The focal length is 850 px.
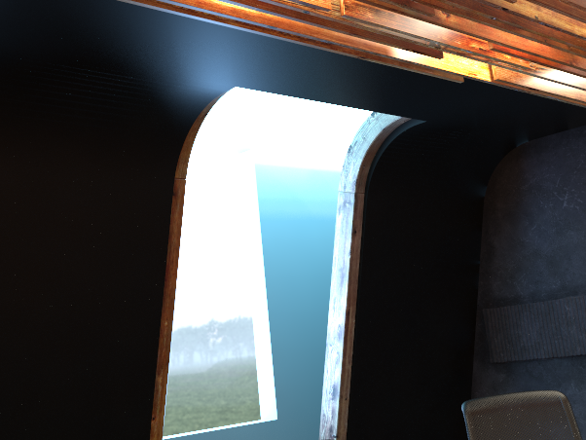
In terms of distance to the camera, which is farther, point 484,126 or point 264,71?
point 484,126

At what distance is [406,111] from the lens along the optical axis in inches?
225

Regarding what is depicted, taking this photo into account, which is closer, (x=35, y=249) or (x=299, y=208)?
(x=35, y=249)

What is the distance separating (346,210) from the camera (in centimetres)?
644

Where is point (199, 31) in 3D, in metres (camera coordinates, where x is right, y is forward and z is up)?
(-0.44, 3.95, 0.89)

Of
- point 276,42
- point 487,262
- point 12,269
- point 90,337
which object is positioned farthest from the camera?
point 487,262

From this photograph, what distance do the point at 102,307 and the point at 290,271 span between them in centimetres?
267

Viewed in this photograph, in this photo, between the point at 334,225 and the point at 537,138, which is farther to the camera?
the point at 334,225

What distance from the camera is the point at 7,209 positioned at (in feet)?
14.9

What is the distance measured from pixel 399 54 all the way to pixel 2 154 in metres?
2.12

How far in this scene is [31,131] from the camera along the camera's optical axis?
4.52 m

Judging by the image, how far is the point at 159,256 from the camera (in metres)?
5.21

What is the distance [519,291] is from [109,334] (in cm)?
368

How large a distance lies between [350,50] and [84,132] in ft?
5.23

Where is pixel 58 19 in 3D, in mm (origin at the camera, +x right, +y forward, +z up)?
(-1021, 3668, 871)

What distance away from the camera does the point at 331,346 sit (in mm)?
6518

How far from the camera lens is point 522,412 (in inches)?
172

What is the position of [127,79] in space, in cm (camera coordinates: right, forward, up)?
(-88, 451, 75)

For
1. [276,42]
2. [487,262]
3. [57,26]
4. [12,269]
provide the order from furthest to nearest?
[487,262], [12,269], [276,42], [57,26]

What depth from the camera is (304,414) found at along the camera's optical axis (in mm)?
7248

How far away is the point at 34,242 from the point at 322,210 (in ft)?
11.8

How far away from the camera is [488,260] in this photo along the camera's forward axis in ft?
24.5

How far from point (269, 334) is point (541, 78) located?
331 cm
